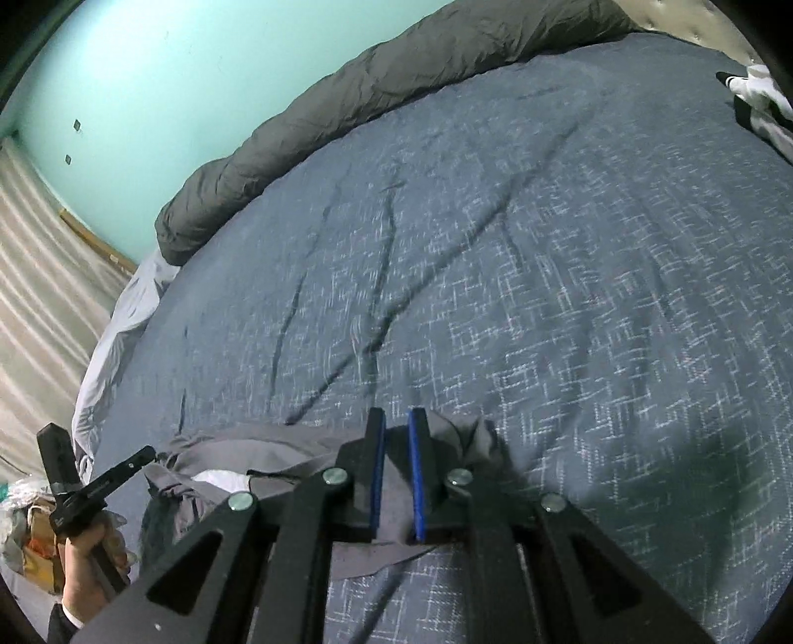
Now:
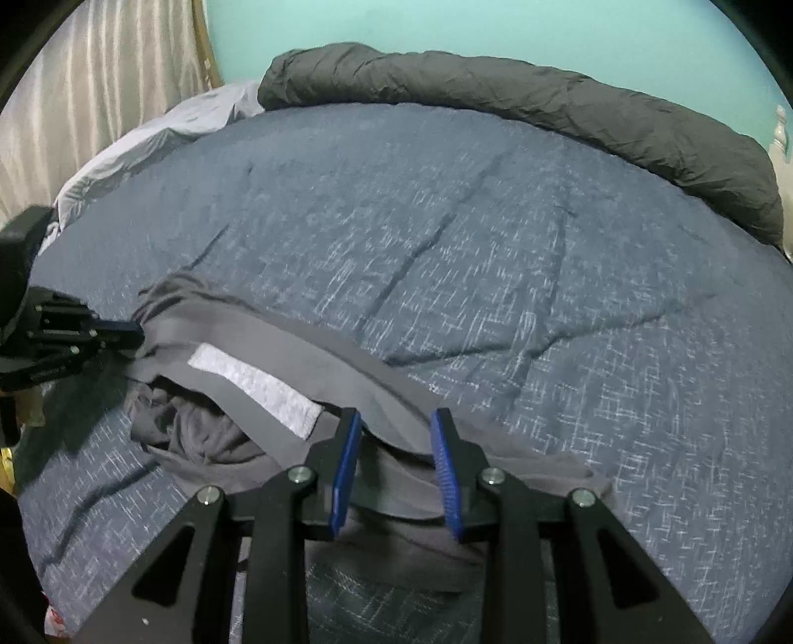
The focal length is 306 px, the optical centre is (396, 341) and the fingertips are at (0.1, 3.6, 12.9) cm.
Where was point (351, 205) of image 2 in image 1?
[244, 320]
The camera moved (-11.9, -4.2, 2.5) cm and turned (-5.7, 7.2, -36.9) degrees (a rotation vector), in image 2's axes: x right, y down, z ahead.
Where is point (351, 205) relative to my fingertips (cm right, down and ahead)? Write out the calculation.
Match in image 1: (244, 320)
Lens distortion: too large to triangulate
Depth by eye ≈ 29.5 cm
Right of the camera ≈ -4.8 cm
Down from the camera ≈ -14.3 cm
From the fingertips = (right, down, depth) − fingertips = (-4.8, -14.3, 29.5) − (0.1, 3.6, 12.9) = (-4.9, -17.9, 16.6) cm
Would the fingertips close on that exact spot? no
